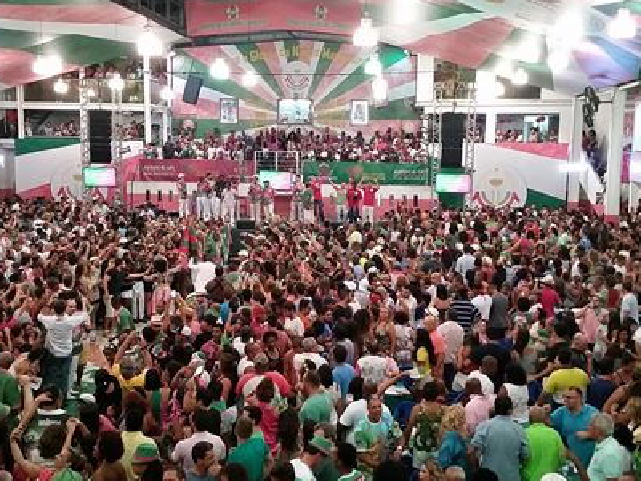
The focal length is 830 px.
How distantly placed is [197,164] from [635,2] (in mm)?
15138

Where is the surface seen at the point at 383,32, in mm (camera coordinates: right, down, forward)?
(1654, -5425, 21700)

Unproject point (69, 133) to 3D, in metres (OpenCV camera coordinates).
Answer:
(-8.76, -3.72, 28.93)

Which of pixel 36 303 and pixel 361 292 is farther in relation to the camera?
pixel 361 292

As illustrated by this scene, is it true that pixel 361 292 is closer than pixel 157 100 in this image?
Yes

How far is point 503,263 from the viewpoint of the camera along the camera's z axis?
11239mm

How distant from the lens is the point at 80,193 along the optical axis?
25.1m

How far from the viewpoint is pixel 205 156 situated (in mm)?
25163

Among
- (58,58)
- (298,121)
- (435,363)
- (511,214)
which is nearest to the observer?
(435,363)

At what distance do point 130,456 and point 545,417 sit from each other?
97.8 inches

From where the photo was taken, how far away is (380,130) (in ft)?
96.8

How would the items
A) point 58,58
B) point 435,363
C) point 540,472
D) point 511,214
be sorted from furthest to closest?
point 58,58, point 511,214, point 435,363, point 540,472

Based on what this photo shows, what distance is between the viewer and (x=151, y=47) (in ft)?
41.8

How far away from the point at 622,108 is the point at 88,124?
13167mm

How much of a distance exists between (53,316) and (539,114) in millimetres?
23605

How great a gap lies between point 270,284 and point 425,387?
12.5 feet

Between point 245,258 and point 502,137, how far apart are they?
1817cm

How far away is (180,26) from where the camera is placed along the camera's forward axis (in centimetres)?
2286

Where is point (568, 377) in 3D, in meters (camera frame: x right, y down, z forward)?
(1.79, 0.99, 6.03)

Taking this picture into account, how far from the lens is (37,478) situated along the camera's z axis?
4.47 m

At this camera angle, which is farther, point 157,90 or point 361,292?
point 157,90

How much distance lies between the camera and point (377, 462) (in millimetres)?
4887

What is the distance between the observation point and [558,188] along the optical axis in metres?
24.1
